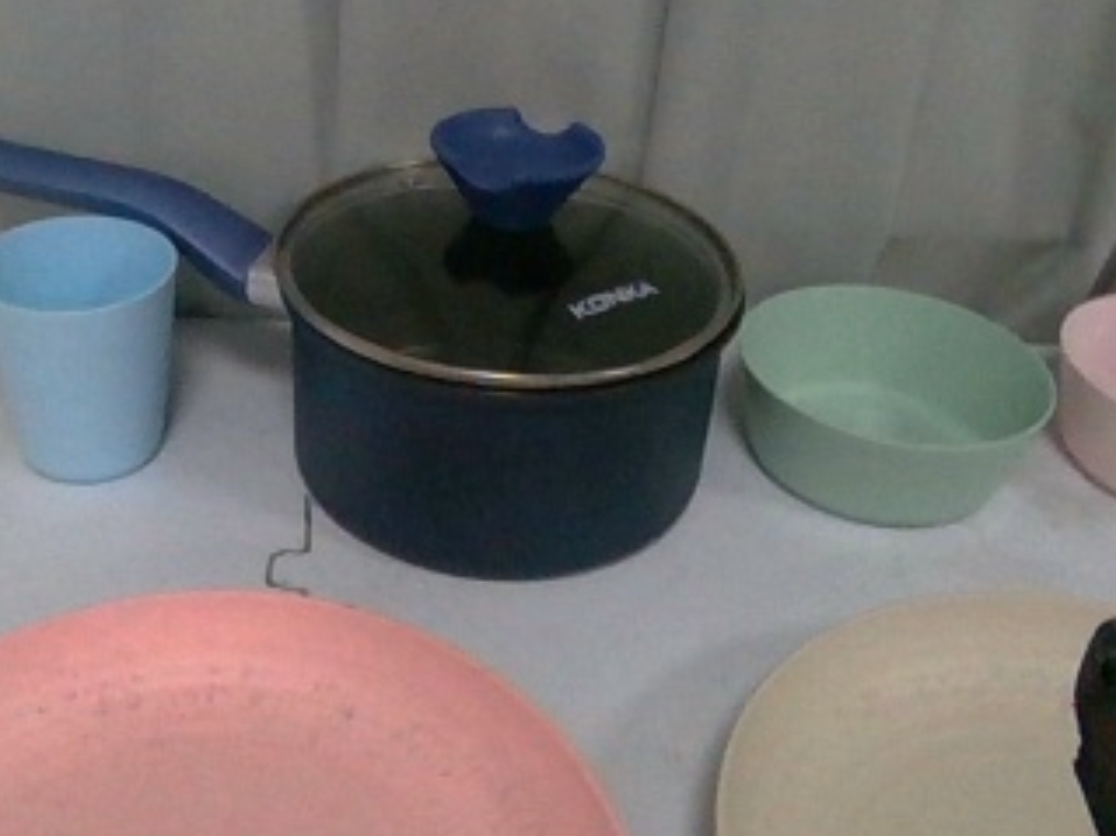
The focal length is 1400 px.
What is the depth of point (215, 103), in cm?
57.2
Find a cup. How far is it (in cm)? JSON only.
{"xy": [68, 264], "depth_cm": 55.4}
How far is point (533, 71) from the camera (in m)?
0.565
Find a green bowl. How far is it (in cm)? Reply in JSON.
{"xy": [893, 404], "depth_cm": 59.8}
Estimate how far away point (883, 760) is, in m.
0.425
